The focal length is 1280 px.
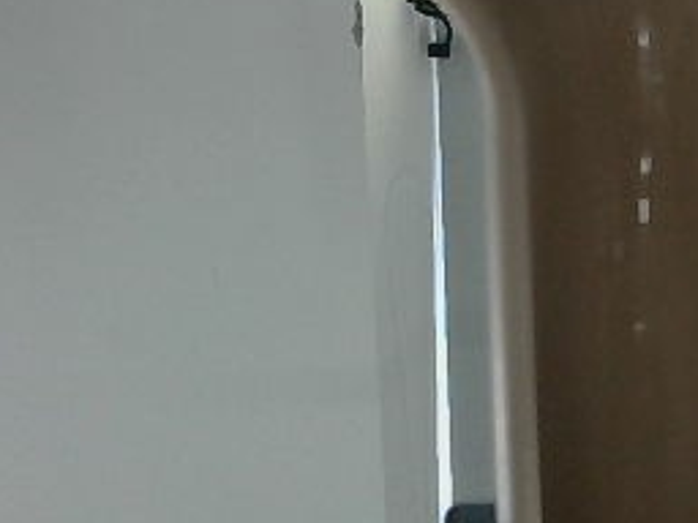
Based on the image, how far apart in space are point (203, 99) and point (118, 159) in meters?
0.143

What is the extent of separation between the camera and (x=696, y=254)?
0.423ft

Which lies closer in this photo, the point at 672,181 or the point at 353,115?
the point at 672,181

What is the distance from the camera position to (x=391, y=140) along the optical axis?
61.43 inches

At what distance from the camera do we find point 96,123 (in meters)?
1.725

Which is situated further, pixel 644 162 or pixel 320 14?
pixel 320 14

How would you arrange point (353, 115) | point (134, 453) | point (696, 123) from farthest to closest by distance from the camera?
1. point (134, 453)
2. point (353, 115)
3. point (696, 123)

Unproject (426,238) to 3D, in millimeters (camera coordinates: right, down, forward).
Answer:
(99, -29, 1624)

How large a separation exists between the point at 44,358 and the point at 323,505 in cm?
44.6

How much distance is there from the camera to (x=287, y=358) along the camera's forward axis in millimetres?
1553

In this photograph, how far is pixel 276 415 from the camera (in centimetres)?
155.4

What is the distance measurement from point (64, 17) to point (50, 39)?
0.114ft

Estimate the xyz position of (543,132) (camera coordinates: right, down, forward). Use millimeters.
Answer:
(21, -14, 133)

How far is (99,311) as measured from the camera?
1.691 metres

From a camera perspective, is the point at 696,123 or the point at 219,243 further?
the point at 219,243

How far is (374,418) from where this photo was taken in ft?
4.902

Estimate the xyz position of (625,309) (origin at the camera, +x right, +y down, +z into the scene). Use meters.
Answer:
(0.029, 0.005, 0.130)

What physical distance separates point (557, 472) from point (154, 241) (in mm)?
1552

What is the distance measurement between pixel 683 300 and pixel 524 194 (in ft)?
0.066

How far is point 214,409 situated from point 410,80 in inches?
18.66

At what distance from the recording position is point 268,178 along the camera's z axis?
1590mm

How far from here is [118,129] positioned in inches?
67.20

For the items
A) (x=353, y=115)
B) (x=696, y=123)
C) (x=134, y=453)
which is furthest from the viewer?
(x=134, y=453)
